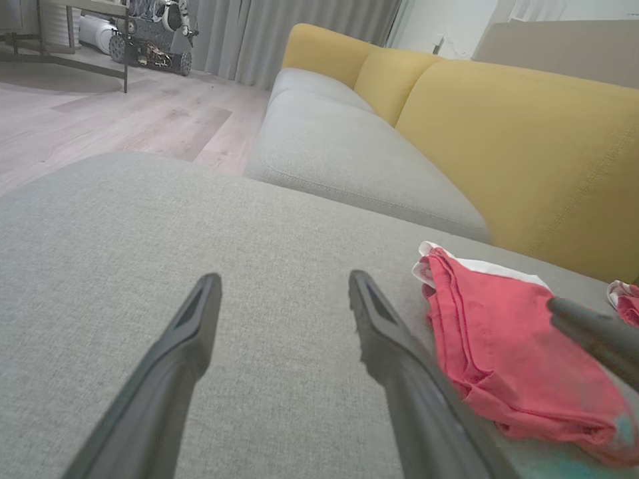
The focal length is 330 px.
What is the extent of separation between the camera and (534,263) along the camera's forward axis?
536 millimetres

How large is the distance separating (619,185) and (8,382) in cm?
89.5

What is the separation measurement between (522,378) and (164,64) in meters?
3.375

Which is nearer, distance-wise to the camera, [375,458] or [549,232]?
[375,458]

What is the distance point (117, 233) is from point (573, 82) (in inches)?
38.69

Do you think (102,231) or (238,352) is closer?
(238,352)

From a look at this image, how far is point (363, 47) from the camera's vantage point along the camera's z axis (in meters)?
2.623

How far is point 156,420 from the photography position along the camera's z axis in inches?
2.23

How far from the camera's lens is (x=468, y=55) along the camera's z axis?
5.926 ft

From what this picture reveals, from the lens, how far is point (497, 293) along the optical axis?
290mm

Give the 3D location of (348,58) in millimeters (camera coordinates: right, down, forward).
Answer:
(221, -1417, 2632)

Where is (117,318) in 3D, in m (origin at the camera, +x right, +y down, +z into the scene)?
(-0.138, 0.054, 0.206)

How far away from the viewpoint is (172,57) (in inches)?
109.95

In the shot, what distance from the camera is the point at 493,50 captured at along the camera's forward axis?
63.82 inches

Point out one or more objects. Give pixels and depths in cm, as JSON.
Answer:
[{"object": "yellow backrest", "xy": [522, 139], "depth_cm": 82.6}, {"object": "garment", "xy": [496, 346], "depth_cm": 24.1}]

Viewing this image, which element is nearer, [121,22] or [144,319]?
[144,319]

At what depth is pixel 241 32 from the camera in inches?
127.07

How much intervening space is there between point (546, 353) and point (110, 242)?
0.357 metres
